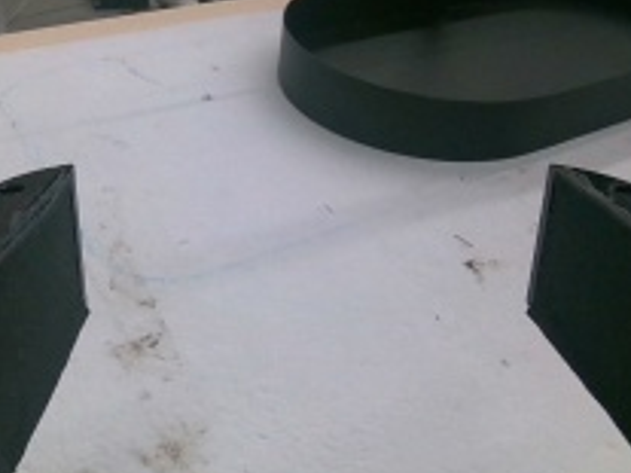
Q1. So how far away from us is the surface at (464, 83) in this picture?
[A] 24.3 cm [B] 37.3 cm
A1. [B]

Q2. Estimate how far from the lens the surface at (400, 44) is.
[A] 40.8 cm [B] 86.0 cm [C] 19.3 cm
A2. [A]

Q3. Tell me if the surface at (623, 114) is farther away than the surface at (297, 196).
[A] Yes [B] No
A3. [A]

